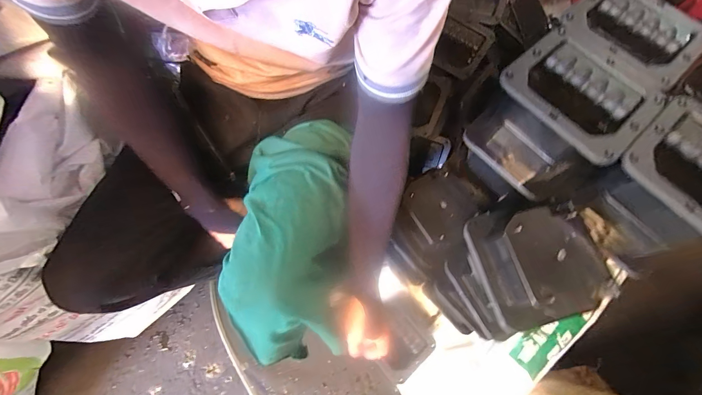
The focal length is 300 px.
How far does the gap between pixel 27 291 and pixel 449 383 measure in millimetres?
768

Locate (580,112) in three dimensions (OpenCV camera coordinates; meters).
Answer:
(0.269, -0.099, 0.352)

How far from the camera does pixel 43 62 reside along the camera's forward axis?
1.195ft

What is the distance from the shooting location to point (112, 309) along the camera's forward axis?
0.387m

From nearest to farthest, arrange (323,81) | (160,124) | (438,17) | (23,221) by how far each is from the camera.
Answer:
(438,17) < (23,221) < (160,124) < (323,81)

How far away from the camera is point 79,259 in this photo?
0.376 m

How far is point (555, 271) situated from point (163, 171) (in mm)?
518

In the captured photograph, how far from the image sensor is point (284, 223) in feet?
1.193

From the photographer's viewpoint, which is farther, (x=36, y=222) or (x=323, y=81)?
(x=323, y=81)

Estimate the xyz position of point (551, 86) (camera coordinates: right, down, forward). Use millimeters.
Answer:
(245, -135, 367)

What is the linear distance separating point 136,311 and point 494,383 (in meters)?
0.769

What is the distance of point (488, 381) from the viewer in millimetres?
654

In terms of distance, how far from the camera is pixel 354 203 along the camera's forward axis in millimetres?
437

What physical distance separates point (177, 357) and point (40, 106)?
614mm

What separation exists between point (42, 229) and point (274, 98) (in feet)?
1.087

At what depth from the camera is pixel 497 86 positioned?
2.284 feet

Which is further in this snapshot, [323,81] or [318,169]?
[323,81]

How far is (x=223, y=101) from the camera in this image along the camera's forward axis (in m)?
0.445

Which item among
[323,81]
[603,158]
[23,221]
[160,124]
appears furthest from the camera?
[323,81]

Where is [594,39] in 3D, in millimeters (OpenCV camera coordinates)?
(297, -193, 366)

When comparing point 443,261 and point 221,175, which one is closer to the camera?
point 221,175

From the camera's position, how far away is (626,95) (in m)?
0.336

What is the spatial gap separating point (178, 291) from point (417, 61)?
2.231 feet
